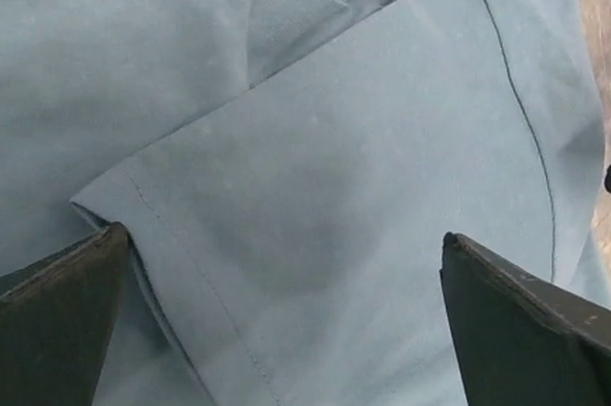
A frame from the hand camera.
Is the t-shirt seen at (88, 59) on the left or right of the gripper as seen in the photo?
left
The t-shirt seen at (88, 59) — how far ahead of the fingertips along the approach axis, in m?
~0.052 m
